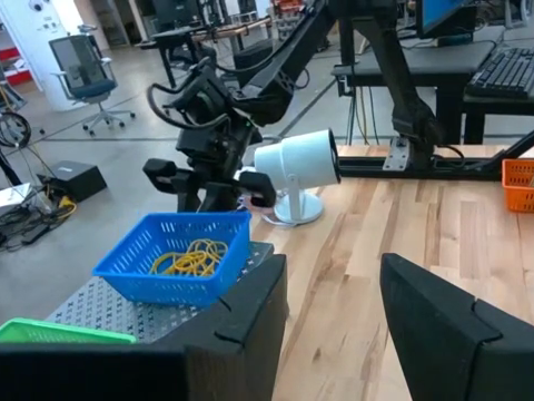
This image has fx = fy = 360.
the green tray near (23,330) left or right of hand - left
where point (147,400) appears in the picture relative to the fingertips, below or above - below
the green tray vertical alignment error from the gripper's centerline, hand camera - down 17.1 cm
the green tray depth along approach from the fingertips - 17.7 cm
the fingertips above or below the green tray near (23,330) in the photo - above
